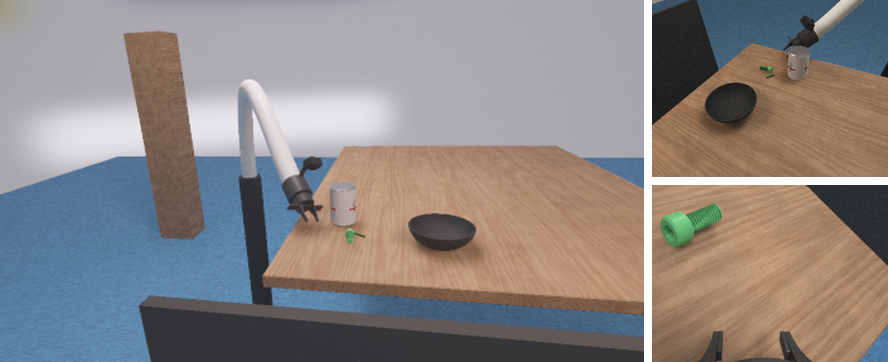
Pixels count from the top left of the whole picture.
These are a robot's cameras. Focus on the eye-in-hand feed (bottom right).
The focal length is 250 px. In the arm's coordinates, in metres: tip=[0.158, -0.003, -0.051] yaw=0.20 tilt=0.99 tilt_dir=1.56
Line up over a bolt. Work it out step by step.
Bolt: at (688, 224)
Going straight down, the gripper lands at: (732, 353)
Gap right in the image ≈ -0.044 m
Gap up in the image ≈ 0.086 m
Image right, in the arm's axes = (cos(yaw), sin(yaw)) = (cos(0.20), sin(0.20)) = (0.980, 0.199)
Image up, in the arm's axes = (-sin(yaw), cos(yaw)) = (-0.199, 0.980)
Move = gap right × image right + gap up × image up = -0.044 × (0.980, 0.199) + 0.086 × (-0.199, 0.980) = (-0.060, 0.076) m
Target = tip + move = (0.158, -0.003) + (-0.060, 0.076) = (0.098, 0.073) m
Distance to move = √((-0.060)² + 0.076²) = 0.097 m
Lined up before the move (within 0.02 m)? 0.097 ≥ 0.02, so no
